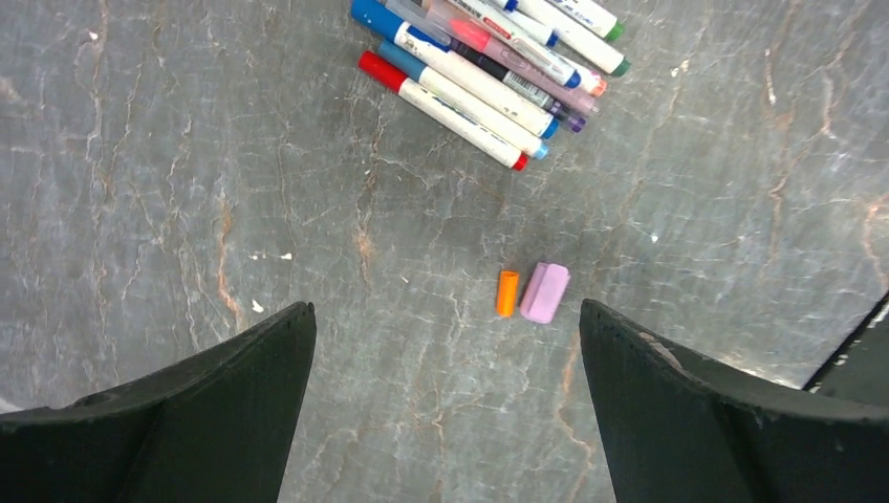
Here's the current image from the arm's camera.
1. How far does the camera sit from the pink pen at (541, 81), in inches?
10.7
2. How far does the camera sit from the lilac cap at (547, 285), in inches?
11.9
3. What lateral offset separates the pink pen at (541, 81) from the gripper's fingertips, in inches? Positive means right.
+2.3
4. teleop check: sideways distance from claw to the lilac cap at (547, 285), in inches? Use signs: + is right.
+2.6
